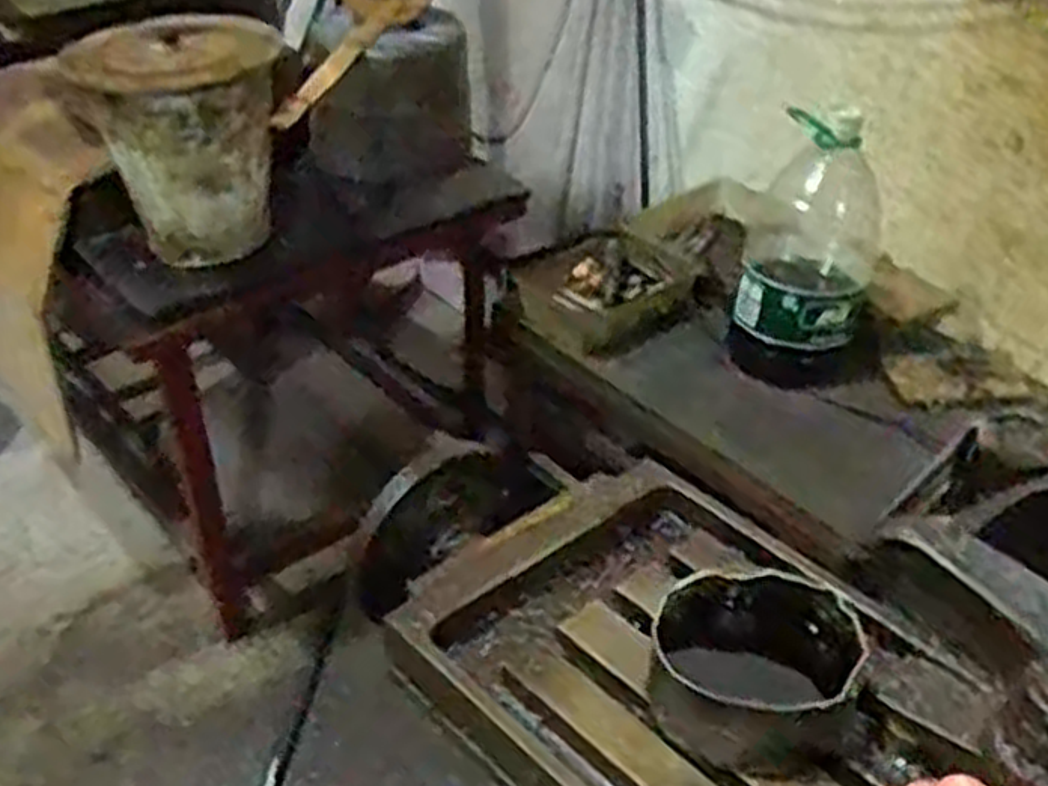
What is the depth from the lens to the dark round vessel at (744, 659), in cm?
59.9
